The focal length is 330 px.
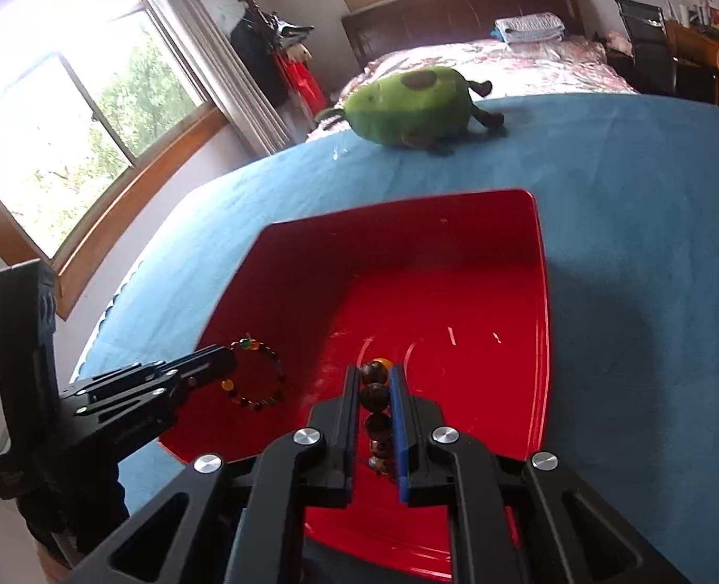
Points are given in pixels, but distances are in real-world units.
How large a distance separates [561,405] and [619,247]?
0.146 m

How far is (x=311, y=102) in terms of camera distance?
203.3 centimetres

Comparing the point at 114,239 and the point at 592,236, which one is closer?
the point at 592,236

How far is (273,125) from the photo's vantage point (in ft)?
6.237

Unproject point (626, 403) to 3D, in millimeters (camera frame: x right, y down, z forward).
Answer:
(166, 70, 143)

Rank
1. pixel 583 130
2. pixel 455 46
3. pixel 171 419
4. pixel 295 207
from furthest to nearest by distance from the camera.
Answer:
pixel 455 46 → pixel 295 207 → pixel 583 130 → pixel 171 419

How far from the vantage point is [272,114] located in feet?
6.164

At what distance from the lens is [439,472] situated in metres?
0.069

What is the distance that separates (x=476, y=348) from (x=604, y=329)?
97 mm

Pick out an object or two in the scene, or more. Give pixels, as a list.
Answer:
- tray (540, 269)

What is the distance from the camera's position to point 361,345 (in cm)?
26.4

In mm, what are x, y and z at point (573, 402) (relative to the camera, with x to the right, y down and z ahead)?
(133, 70, 163)

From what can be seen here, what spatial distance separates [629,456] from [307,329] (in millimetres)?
281

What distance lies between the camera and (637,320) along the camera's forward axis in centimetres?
16.7

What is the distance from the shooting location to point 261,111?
1796mm

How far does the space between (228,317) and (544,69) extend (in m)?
1.871

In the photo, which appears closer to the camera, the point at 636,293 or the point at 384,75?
the point at 636,293

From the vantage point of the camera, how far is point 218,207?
0.637 m
